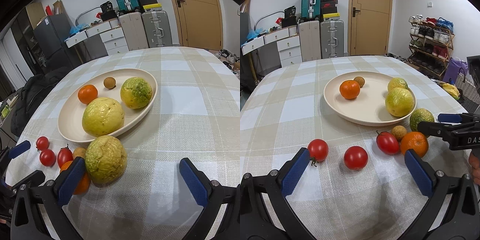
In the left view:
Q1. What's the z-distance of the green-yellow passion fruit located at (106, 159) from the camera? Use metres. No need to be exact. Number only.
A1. 0.10

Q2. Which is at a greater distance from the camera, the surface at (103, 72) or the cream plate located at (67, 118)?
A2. surface at (103, 72)

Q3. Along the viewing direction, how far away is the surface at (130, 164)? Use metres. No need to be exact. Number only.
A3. 0.13

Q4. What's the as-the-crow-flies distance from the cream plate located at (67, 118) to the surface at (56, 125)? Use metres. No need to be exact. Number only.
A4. 0.06

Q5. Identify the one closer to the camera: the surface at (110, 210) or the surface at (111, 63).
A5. surface at (110, 210)

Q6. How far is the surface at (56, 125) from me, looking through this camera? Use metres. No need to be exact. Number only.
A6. 0.25

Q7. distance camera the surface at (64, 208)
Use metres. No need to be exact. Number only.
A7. 0.11

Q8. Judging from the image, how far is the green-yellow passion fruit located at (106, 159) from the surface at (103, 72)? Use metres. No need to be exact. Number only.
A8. 0.34

